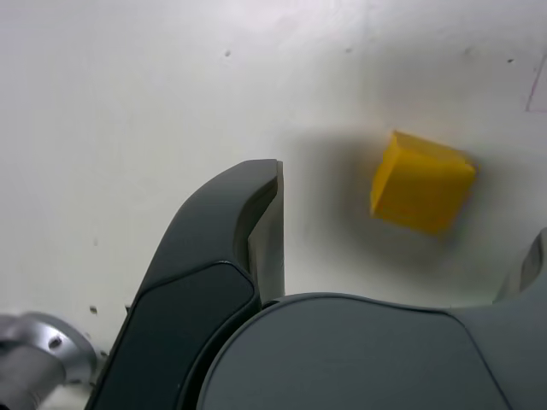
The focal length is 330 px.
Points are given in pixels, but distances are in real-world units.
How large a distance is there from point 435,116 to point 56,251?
34.7 cm

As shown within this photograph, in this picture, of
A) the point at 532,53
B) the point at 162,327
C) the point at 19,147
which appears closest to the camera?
the point at 162,327

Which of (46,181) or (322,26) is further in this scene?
(46,181)

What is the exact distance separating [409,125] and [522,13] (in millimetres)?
71

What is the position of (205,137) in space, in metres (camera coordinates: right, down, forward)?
(-0.044, -0.046, 0.226)

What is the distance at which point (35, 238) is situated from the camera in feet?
1.063

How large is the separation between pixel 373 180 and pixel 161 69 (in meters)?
0.152

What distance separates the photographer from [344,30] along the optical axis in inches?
7.10

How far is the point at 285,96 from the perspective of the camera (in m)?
0.203

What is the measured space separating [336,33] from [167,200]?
17.0 centimetres

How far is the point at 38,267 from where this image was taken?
342 millimetres

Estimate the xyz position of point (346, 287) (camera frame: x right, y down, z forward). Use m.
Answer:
(0.058, 0.063, 0.254)

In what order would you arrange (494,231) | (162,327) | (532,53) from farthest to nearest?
(494,231)
(532,53)
(162,327)

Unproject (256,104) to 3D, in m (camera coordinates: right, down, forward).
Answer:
(-0.009, -0.063, 0.208)

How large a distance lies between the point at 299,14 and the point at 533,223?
0.604 ft

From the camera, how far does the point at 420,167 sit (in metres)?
0.169

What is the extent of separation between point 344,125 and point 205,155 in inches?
3.75

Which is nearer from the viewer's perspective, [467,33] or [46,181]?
[467,33]

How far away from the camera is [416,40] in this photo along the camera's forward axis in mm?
175

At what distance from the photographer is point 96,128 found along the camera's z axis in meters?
0.244

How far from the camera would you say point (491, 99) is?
18.0cm

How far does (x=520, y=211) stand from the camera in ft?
0.650
